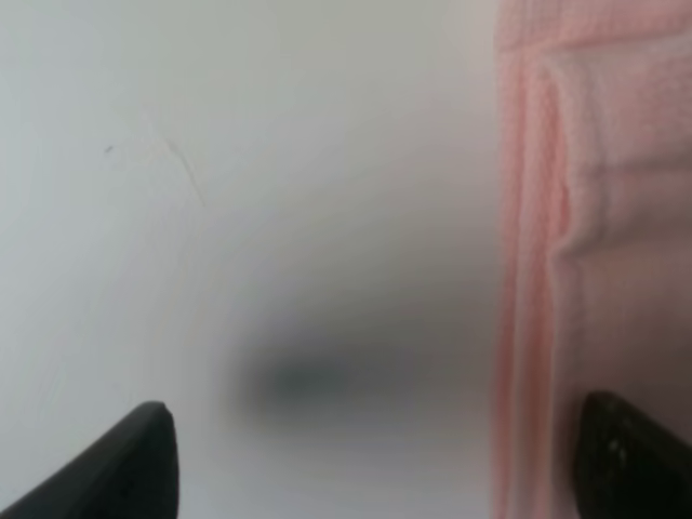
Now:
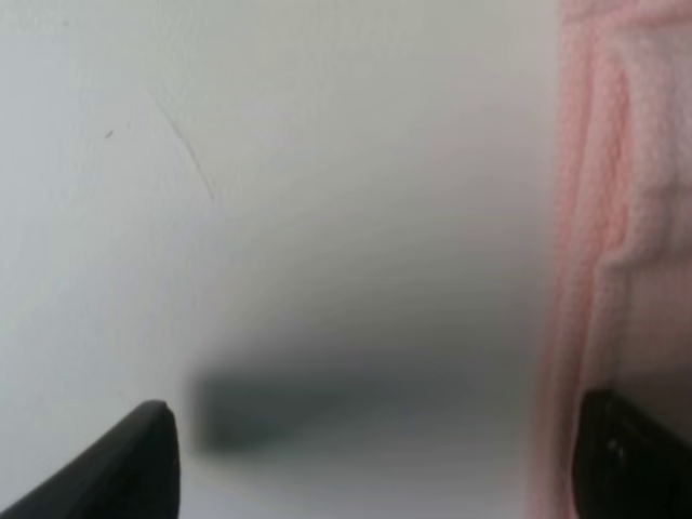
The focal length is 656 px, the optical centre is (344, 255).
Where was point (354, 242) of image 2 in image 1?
[331, 241]
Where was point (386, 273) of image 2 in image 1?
[359, 268]
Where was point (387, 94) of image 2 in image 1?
[359, 113]
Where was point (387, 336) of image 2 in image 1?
[360, 325]
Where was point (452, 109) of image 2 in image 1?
[413, 126]
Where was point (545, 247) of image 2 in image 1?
[493, 242]
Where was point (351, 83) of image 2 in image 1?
[329, 104]
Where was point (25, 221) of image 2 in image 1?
[36, 226]
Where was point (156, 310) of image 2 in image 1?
[154, 306]
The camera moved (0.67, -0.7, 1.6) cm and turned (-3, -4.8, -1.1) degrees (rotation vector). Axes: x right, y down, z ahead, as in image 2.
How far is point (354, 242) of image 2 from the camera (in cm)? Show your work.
Match in image 1: (331, 241)
Lens distortion: small
Without the rotation = (331, 241) rotated by (3, 4.8, 1.1) degrees = (387, 207)
Shift in y = 207 - 242 = -35 px
Pixels from centre = 207 - 255 = -48 px
Depth = (focal length * move down - pixels from centre * move ahead) / shift = (656 * (-0.7) - (-48) * 1.6) / (-35) = (-459.2 - (-76.8)) / (-35) = -382.4 / (-35) = 10.9 cm
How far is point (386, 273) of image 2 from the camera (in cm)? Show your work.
Match in image 1: (359, 268)
Lens distortion: small
Without the rotation = (359, 268) rotated by (3, 4.8, 1.1) degrees = (414, 234)
Shift in y = 234 - 273 = -39 px
Pixels from centre = 234 - 255 = -21 px
Depth = (focal length * move down - pixels from centre * move ahead) / shift = (656 * (-0.7) - (-21) * 1.6) / (-39) = (-459.2 - (-33.6)) / (-39) = -425.6 / (-39) = 10.9 cm
